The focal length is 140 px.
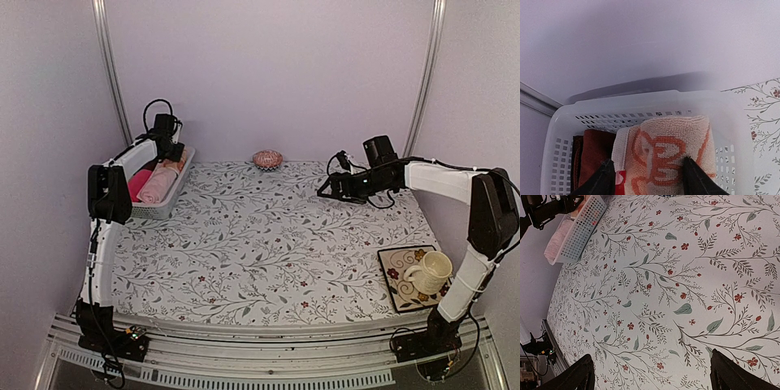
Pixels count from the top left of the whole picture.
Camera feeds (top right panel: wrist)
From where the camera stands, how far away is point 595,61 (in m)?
0.150

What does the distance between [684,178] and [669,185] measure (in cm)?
1.2

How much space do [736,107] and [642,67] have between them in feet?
0.366

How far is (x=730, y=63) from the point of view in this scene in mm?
155

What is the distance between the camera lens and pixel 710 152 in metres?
0.089

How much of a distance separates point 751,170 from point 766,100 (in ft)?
0.534

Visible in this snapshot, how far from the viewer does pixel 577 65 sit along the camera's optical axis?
0.152m

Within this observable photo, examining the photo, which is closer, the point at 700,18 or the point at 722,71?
the point at 700,18

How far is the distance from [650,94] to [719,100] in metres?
0.066

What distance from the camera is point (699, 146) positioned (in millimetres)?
88

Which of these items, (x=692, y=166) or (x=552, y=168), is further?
(x=552, y=168)

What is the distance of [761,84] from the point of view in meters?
0.191

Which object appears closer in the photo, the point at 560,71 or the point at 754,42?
the point at 754,42

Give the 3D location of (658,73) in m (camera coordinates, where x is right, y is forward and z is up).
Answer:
(0.012, 0.173, 0.029)

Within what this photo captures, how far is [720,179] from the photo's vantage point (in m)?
0.114

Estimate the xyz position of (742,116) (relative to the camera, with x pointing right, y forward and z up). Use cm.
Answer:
(7.9, 9.9, -1.8)

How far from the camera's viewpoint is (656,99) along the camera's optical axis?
0.444 feet
